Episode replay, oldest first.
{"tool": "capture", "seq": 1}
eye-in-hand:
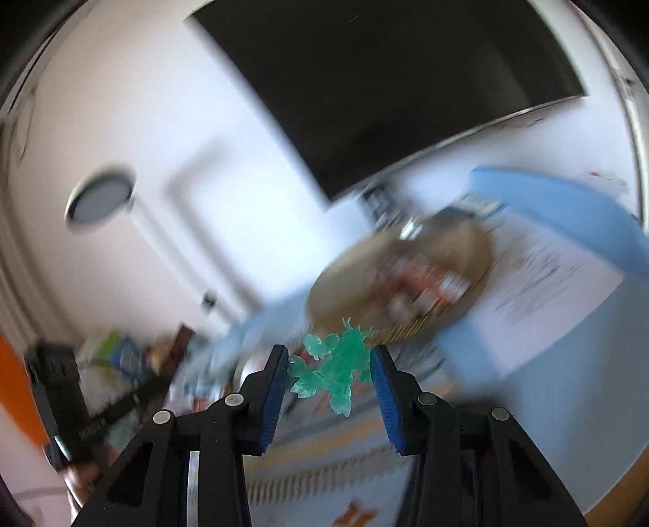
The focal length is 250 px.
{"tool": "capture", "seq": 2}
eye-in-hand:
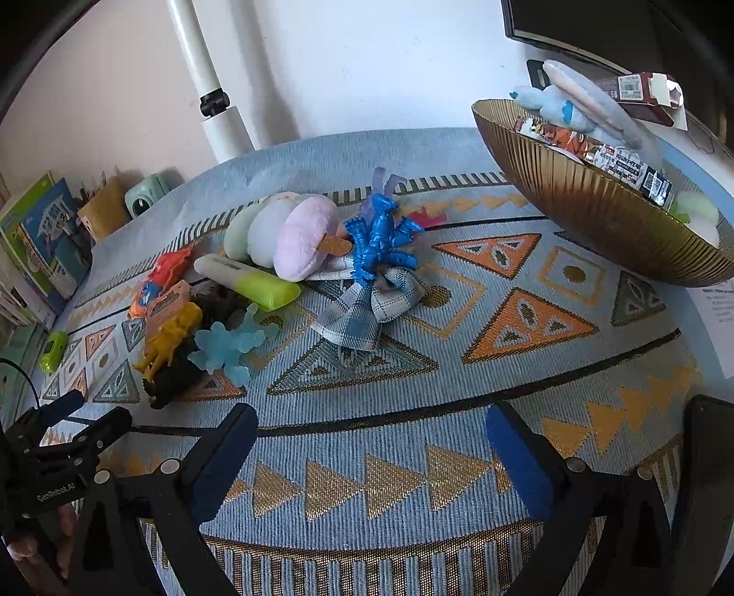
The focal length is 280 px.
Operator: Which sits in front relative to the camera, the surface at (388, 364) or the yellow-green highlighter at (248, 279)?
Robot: The surface at (388, 364).
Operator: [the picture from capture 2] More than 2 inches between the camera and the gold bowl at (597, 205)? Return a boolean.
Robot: True
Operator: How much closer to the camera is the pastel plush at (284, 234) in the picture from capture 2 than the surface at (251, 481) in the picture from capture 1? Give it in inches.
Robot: 2.8 inches.
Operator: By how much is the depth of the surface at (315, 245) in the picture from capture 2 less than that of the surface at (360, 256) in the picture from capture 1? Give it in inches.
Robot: 11.4 inches.
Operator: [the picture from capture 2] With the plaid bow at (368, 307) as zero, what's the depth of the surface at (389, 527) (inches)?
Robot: Approx. -2.1 inches.
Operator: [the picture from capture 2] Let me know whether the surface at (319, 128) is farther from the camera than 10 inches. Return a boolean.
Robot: True
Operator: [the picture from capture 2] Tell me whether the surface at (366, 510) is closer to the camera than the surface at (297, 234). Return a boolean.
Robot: True
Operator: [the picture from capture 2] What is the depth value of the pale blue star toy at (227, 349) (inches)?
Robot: Approx. 5.6 inches.
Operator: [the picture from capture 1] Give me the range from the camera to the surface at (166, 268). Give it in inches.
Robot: Approx. 21.5 inches.
